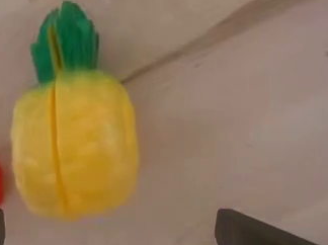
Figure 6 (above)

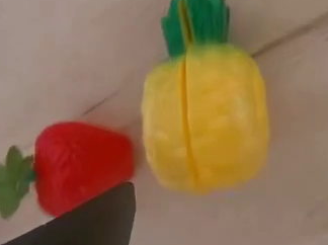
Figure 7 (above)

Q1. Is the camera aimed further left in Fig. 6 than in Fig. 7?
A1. No

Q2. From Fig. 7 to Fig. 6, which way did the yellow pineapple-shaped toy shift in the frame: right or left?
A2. Left

